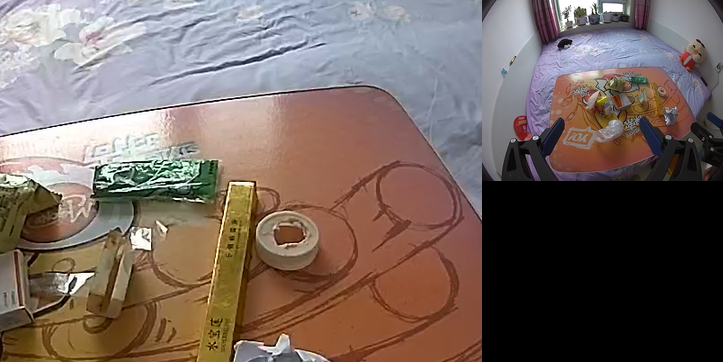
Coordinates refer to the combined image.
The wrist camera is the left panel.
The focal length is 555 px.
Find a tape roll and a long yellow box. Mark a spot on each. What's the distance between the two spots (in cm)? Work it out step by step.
Tape roll: at (290, 241), depth ≈ 34.3 cm
Long yellow box: at (229, 277), depth ≈ 31.5 cm
Difference across the image ≈ 4.6 cm
Depth difference = 34.3 - 31.5 = 2.8 cm
Straight-line distance = √(difference across the image² + depth difference²) = √(4.6² + 2.8²) = 5.4 cm
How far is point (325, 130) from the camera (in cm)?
42.2
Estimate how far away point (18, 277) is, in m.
0.324
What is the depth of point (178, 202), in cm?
38.0
